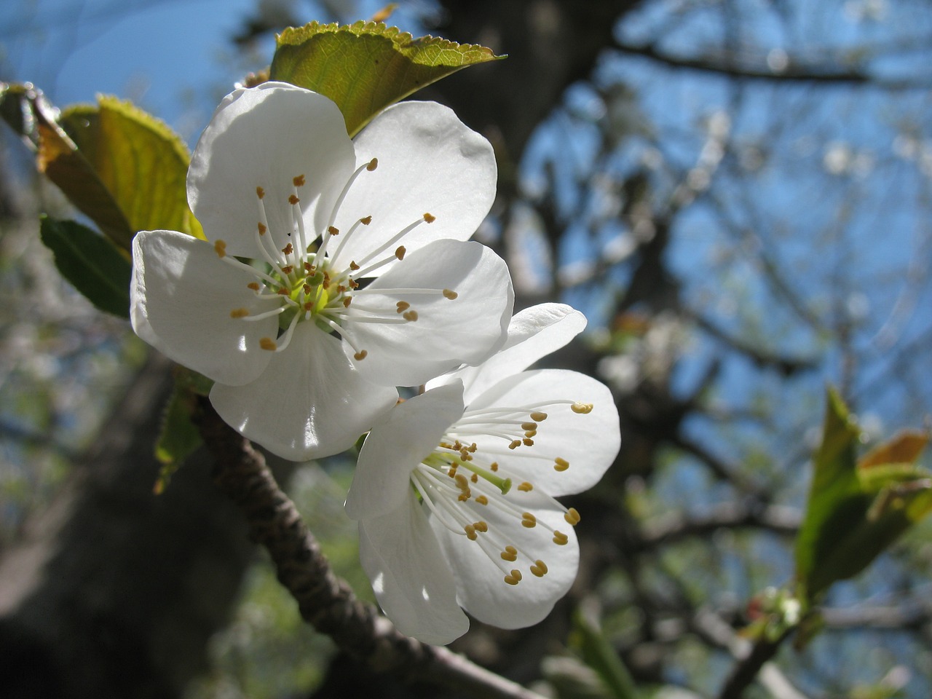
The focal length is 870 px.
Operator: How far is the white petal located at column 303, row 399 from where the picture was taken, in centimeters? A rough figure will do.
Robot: roughly 7 cm
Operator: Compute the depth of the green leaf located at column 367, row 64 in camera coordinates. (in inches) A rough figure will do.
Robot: roughly 3 in
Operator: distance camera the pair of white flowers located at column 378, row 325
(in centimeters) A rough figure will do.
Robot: roughly 7 cm
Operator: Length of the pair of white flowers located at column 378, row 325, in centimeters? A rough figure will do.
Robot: roughly 5 cm
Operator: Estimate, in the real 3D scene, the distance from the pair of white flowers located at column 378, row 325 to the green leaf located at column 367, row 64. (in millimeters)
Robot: roughly 21 mm
